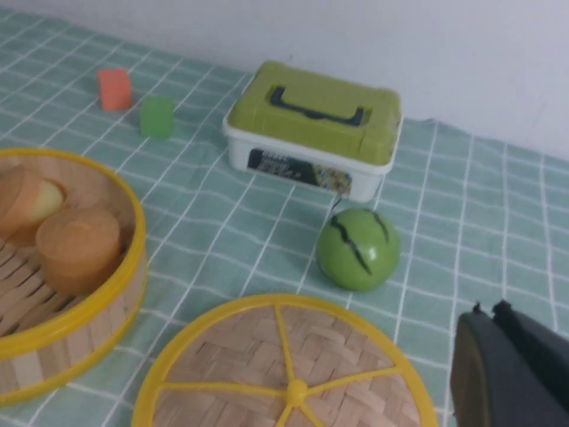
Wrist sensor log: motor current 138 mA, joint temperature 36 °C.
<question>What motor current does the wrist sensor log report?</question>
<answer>The reported motor current is 138 mA.</answer>
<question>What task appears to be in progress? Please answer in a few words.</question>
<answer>Possibly tabletop object manipulation.</answer>
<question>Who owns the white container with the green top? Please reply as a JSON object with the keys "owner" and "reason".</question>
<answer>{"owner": null, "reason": "The owner cannot be determined from the photo."}</answer>
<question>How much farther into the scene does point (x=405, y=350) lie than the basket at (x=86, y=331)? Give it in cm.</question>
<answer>7.7 centimetres</answer>
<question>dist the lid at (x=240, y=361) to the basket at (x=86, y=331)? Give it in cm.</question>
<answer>11.8 centimetres</answer>
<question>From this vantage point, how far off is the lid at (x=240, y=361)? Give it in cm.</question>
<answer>41.5 centimetres</answer>
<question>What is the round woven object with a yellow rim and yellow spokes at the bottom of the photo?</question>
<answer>It appears to be a woven lid.</answer>
